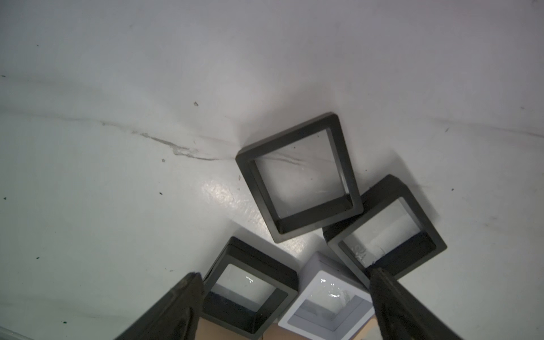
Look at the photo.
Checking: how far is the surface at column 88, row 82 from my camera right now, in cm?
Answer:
Approx. 11.9cm
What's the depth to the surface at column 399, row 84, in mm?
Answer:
Approx. 125mm
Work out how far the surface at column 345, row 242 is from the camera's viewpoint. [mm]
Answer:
Approx. 165mm
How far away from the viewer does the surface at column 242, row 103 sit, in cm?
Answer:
Approx. 12.6cm
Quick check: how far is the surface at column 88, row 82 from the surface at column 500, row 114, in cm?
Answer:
Approx. 27.4cm
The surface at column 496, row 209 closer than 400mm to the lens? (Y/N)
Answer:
Y
